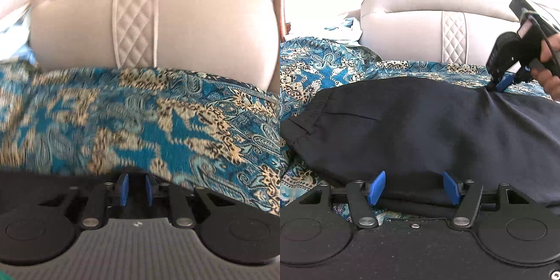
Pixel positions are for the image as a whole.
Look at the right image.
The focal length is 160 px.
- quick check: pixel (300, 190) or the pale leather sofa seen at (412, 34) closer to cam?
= pixel (300, 190)
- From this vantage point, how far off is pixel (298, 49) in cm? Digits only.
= 30.3
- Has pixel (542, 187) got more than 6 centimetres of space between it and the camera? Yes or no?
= Yes.
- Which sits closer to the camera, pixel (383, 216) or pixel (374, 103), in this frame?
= pixel (383, 216)
